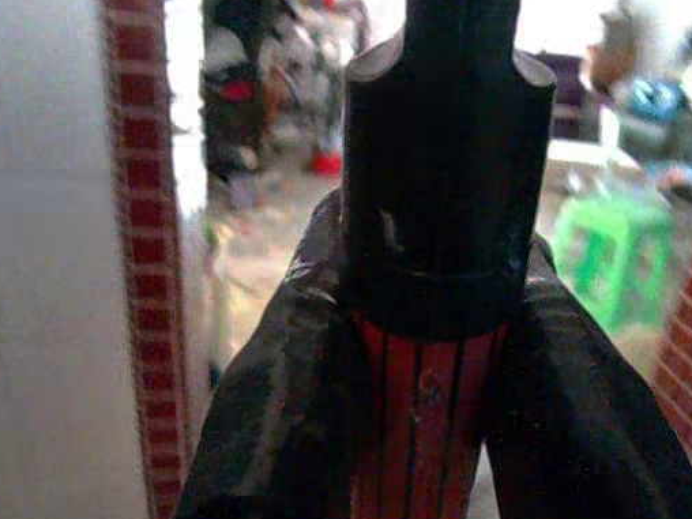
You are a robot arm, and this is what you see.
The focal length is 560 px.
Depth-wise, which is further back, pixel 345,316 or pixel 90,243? pixel 90,243
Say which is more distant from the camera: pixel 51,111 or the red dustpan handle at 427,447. pixel 51,111
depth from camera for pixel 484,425 77 millimeters
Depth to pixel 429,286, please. 63 millimeters
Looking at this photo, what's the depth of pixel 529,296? 74 millimeters
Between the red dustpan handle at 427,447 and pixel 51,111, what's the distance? 663 millimeters
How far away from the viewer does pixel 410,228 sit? 61 millimeters
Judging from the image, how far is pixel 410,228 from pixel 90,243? 709 millimeters
